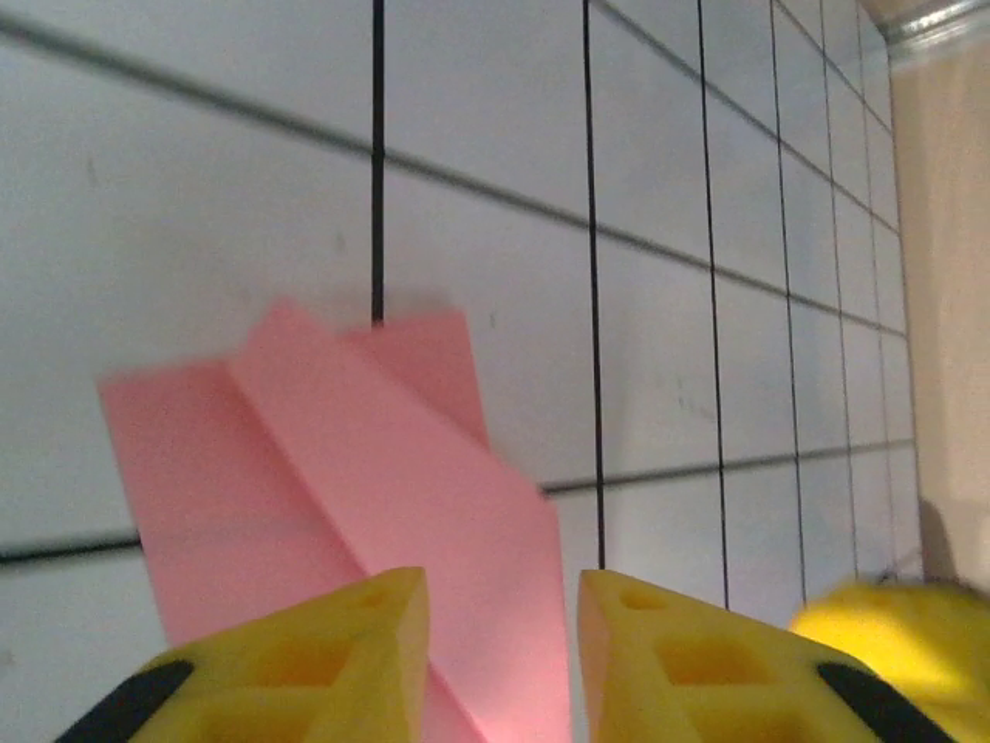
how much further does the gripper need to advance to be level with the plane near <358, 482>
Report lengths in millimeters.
approx. 60mm

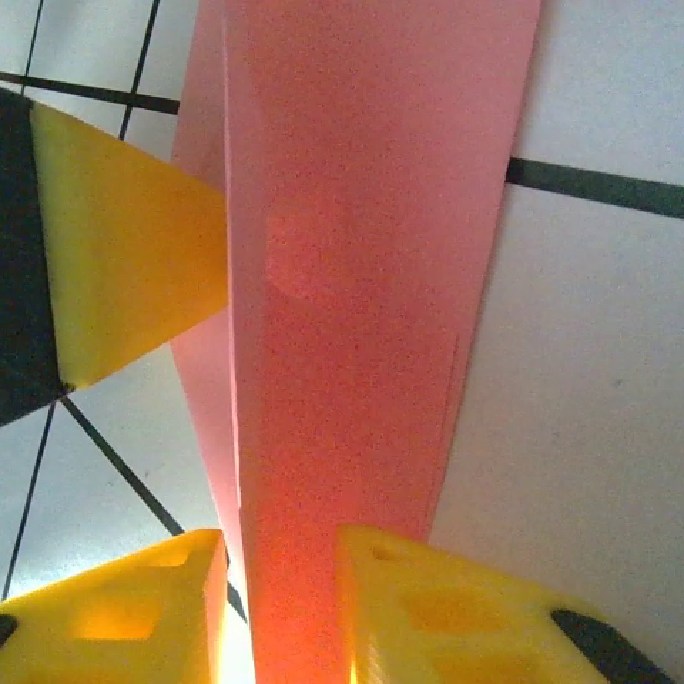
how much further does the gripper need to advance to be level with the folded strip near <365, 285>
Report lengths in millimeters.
approx. 30mm

